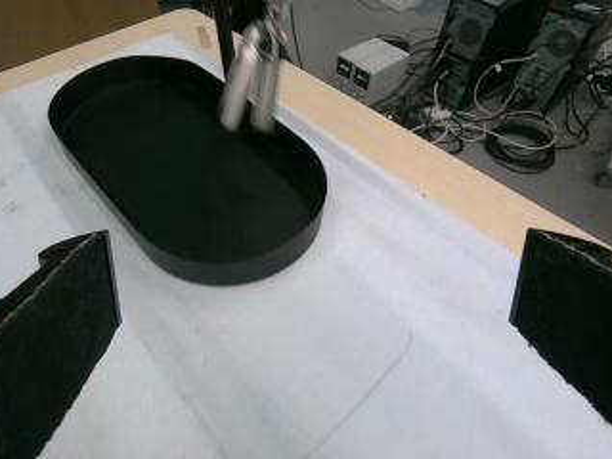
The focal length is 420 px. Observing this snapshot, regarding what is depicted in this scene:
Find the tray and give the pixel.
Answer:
(305, 215)

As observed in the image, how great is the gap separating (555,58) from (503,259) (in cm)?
134.4

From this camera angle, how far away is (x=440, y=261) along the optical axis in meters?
0.313

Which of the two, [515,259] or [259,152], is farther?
[259,152]

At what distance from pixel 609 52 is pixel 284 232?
206.4 centimetres

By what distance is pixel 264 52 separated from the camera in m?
0.250

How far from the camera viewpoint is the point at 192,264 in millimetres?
265

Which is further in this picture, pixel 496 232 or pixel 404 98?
pixel 404 98

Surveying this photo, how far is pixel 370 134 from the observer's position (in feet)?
1.403

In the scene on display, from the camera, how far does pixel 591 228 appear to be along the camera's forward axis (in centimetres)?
121.0

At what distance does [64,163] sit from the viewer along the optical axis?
356mm

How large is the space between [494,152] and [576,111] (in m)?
0.434

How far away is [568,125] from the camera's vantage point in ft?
4.899

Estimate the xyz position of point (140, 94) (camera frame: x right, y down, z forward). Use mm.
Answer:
(-174, -142, 423)

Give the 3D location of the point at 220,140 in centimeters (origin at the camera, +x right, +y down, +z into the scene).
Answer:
(-7.9, -8.2, 38.0)

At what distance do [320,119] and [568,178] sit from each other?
1.186m

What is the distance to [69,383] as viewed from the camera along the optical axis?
0.070 meters

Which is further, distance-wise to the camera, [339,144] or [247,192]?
[339,144]
